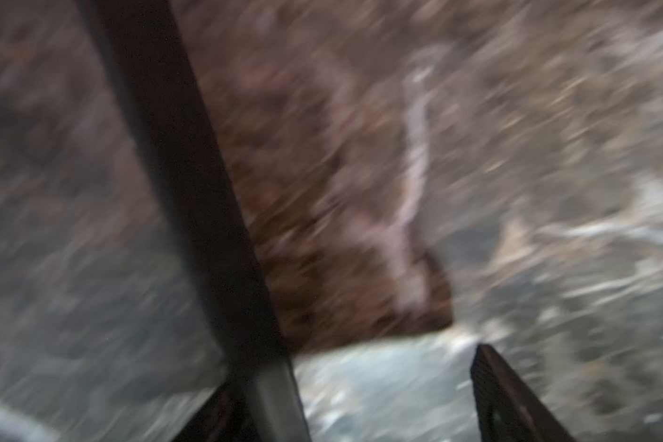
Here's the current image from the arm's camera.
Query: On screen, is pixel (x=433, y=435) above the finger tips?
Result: no
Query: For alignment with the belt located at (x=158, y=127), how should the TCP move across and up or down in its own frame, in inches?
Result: left: 2.1 inches, up: 2.5 inches
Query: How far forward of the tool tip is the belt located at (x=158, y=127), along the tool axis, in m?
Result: 0.015 metres
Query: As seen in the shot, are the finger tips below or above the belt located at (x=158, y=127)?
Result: below
